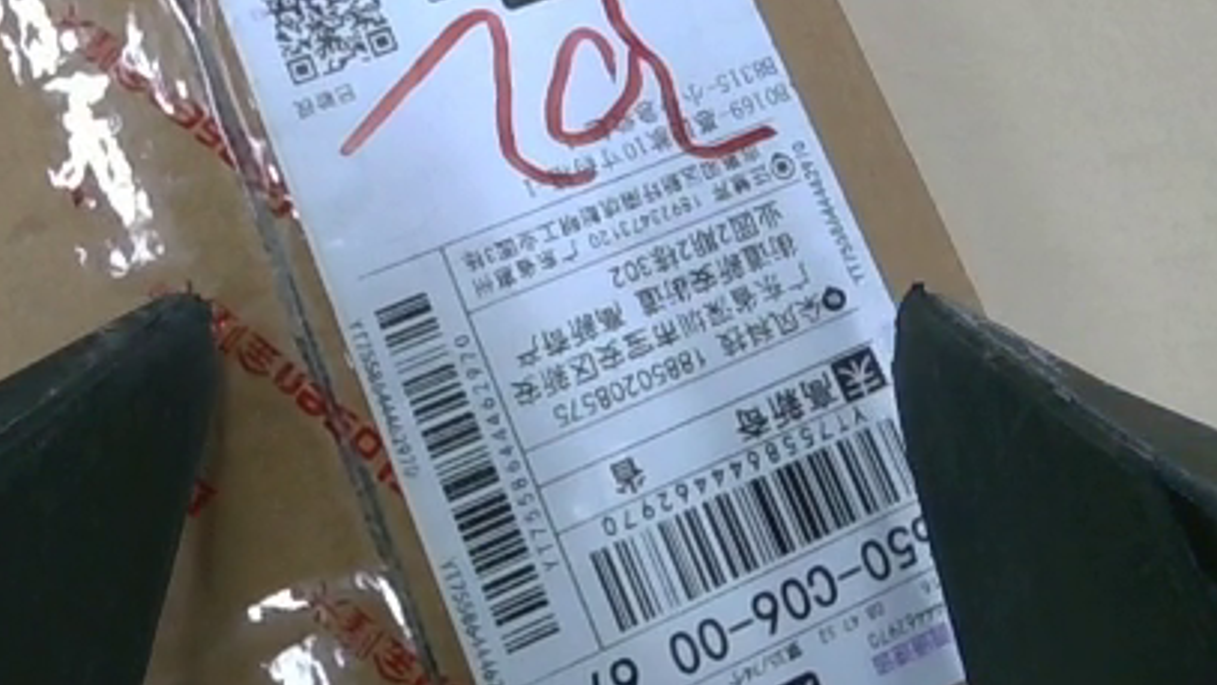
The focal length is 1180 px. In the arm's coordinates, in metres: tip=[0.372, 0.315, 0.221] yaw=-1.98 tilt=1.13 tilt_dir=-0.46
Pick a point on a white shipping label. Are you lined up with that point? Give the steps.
White shipping label: at (605, 285)
Spot straight below the gripper: (538, 332)
Offset right in the picture ≈ 0.010 m
Offset up in the picture ≈ 0.007 m
Picture right, in the arm's axes = (cos(yaw), sin(yaw)) = (cos(-1.98), sin(-1.98)) = (-0.398, -0.917)
Picture up, in the arm's axes = (-sin(yaw), cos(yaw)) = (0.917, -0.398)
Move = offset right · picture right + offset up · picture up = 0.010 · (-0.398, -0.917) + 0.007 · (0.917, -0.398) = (0.002, -0.012) m
Target = tip + move = (0.372, 0.315) + (0.002, -0.012) = (0.374, 0.303) m
Distance to move = √(0.002² + (-0.012)²) = 0.012 m
Lined up (within 0.02 m)? 0.012 < 0.02, so yes
